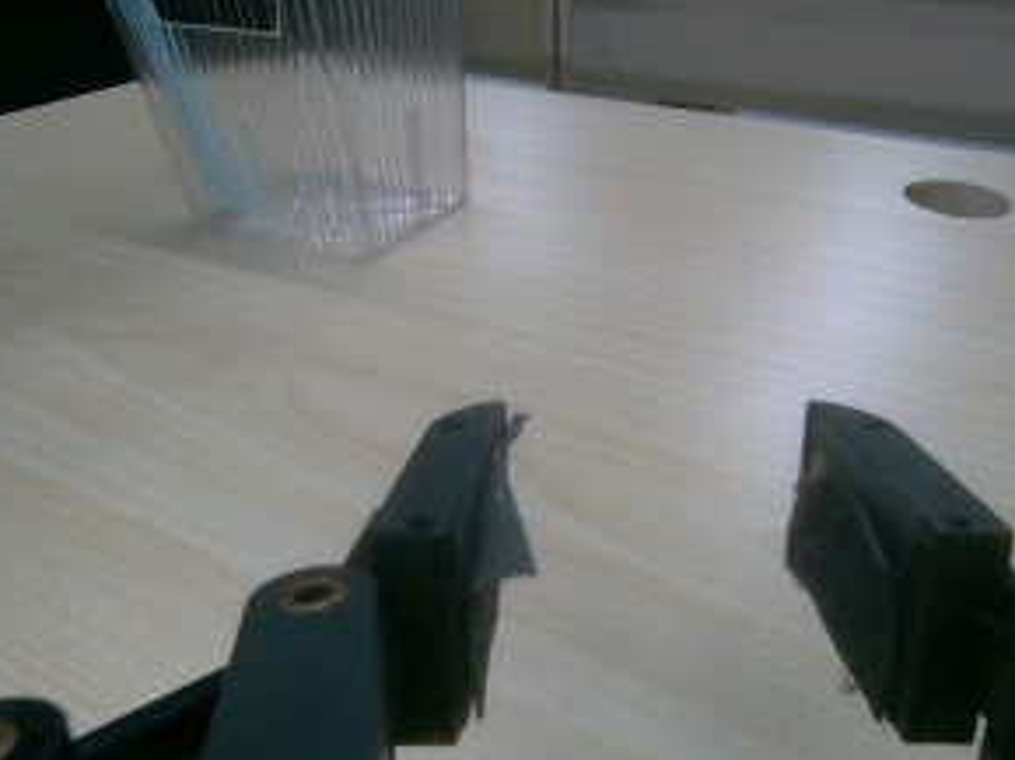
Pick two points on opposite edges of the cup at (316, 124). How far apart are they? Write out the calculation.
True span: about 12.4 cm
Edges: (159, 124), (463, 124)
Span in the image = 463 - 159 = 304 px
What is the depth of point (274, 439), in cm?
21.8
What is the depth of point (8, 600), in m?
0.172
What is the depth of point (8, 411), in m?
0.228
